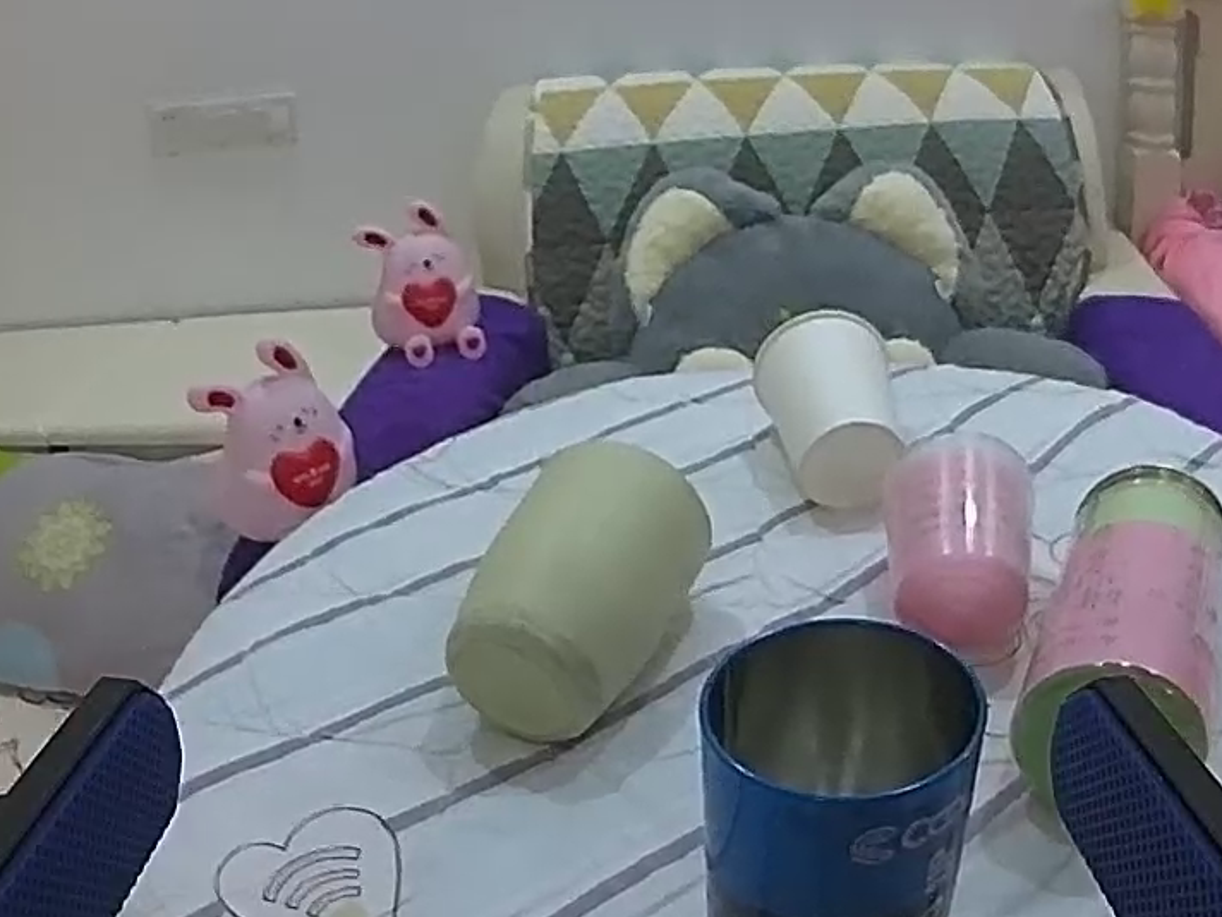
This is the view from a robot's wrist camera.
**Question:** Sweeping the green cup at <579, 588> closer to the pink plastic cup at <960, 495>: fingers go on which side of the green cup at <579, 588>, left or right, in the camera view?
A: right
B: left
**Answer:** B

**Question:** After rotating the frame by 180°, which direction from the white paper cup at <826, 363>, left or right, would you look to find the green cup at <579, 588>?
A: right
B: left
**Answer:** A

**Question:** Imagine wiping the image blank with a sideways stroke beginning at the left border. Does the white paper cup at <826, 363> vanish ahead of the centre point?
A: no
B: yes
**Answer:** A

**Question:** Left or right: which direction should I push the pink plastic cup at <960, 495> to widen its gap from the photo's centre line?
A: left
B: right
**Answer:** B

